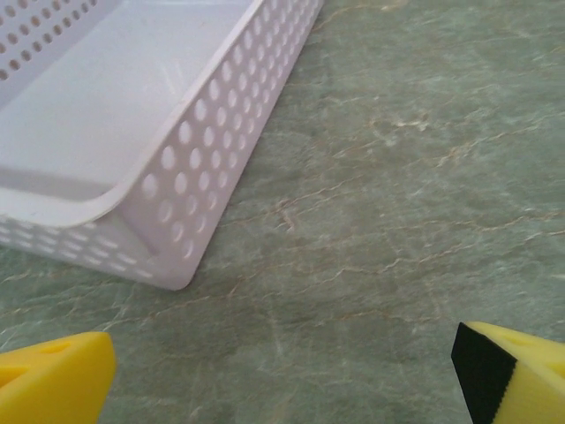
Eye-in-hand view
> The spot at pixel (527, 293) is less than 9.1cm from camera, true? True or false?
false
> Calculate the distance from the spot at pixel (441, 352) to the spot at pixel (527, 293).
5.0cm
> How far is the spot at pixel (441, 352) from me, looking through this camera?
Maybe 14.5cm.
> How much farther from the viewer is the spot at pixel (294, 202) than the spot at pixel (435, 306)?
4.4cm more distance.
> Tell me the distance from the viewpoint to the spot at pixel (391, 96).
It's about 24.5cm away.
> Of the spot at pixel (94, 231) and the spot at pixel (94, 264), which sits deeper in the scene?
The spot at pixel (94, 264), I'd say.
